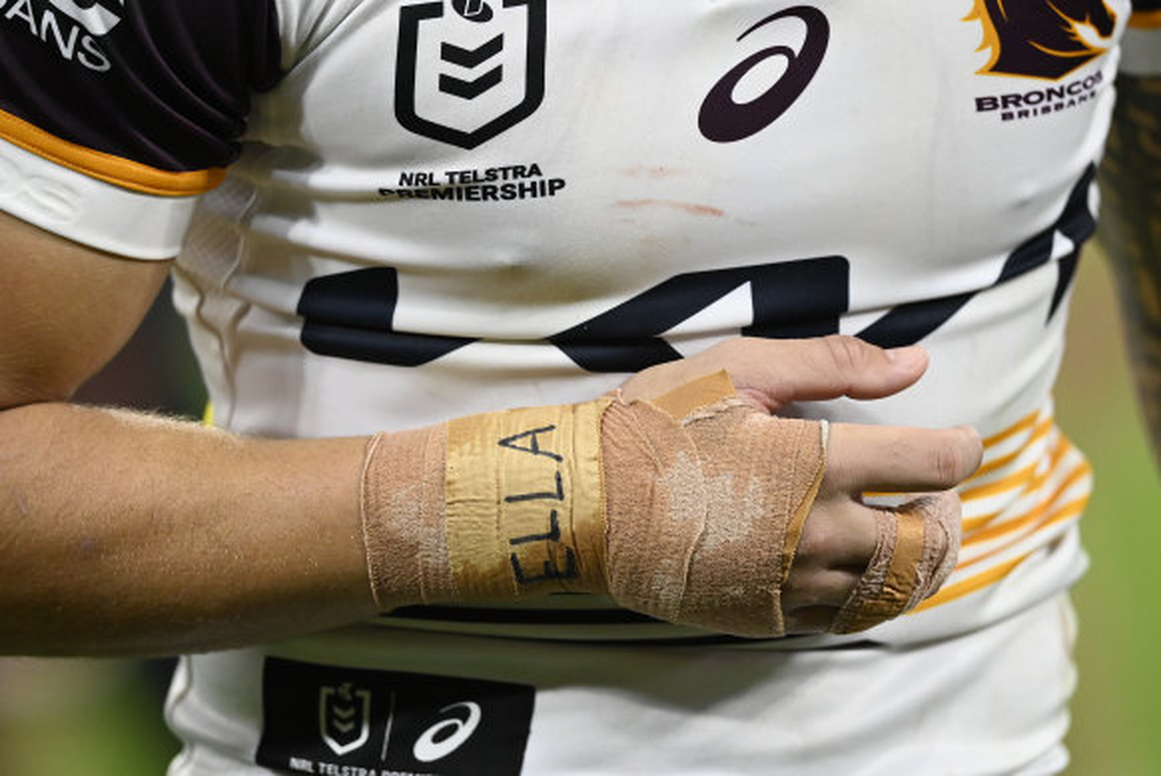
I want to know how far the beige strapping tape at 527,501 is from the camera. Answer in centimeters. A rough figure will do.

89cm

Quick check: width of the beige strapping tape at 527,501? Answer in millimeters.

63mm

